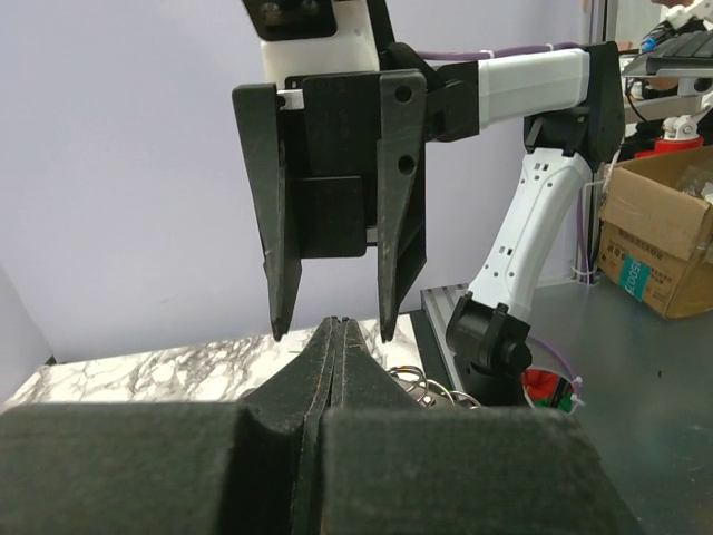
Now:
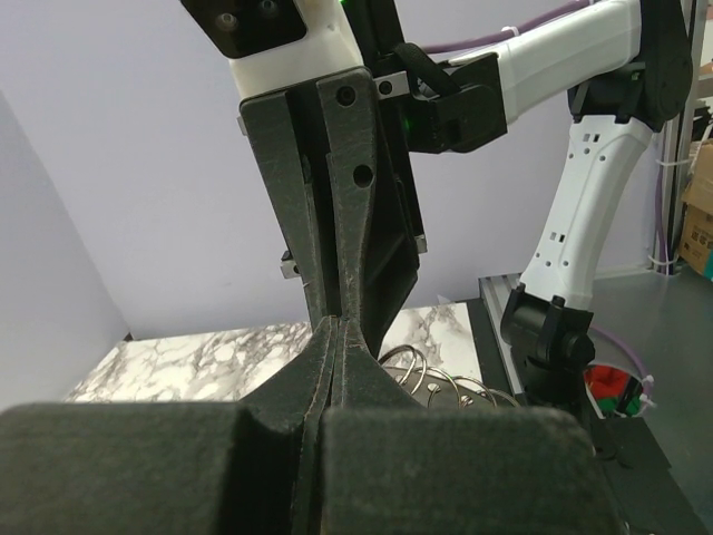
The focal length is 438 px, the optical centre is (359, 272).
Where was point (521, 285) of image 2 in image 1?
[469, 293]
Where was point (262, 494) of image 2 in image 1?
on the gripper
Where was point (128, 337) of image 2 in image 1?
[51, 360]
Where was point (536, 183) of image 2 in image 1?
[472, 199]
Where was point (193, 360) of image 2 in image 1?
[128, 382]
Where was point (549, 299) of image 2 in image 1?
[494, 306]
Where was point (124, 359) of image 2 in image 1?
[47, 385]
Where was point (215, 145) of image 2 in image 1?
[153, 156]
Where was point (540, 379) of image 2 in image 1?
[483, 385]
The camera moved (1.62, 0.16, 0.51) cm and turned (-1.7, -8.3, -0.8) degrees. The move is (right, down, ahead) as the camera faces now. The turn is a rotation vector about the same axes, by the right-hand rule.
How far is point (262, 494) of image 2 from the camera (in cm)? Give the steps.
Same point in image 1: it moves with the camera, so can't triangulate
Depth ≈ 4.7 cm
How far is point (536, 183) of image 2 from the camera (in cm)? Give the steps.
Same point in image 1: (472, 199)
Lens distortion: small
With the camera's turn undone = (472, 199) rotated by (1.7, 8.3, 0.8) degrees = (545, 184)
Parallax in x = 545 − 536 = 9 px, too small to triangulate
Depth ≈ 71.9 cm
